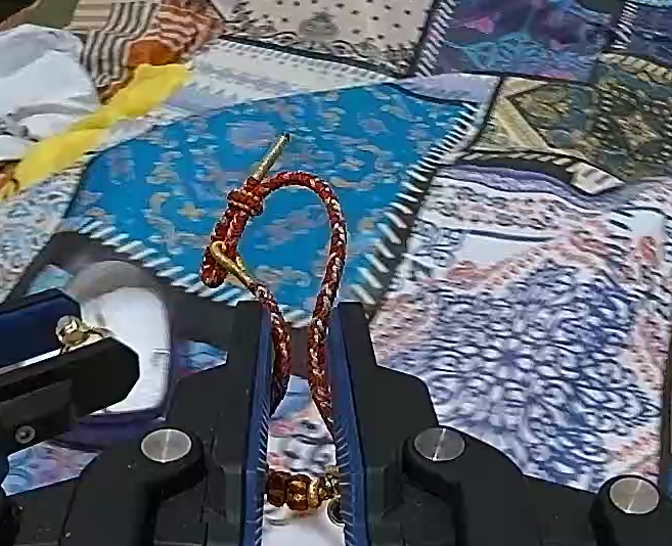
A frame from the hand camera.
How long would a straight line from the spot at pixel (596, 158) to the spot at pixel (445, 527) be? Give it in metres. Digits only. 0.396
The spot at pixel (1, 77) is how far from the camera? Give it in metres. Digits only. 0.865
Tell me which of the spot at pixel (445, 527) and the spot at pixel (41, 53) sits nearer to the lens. spot at pixel (445, 527)
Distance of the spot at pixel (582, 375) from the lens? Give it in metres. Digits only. 0.256
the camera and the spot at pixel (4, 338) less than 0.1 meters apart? no
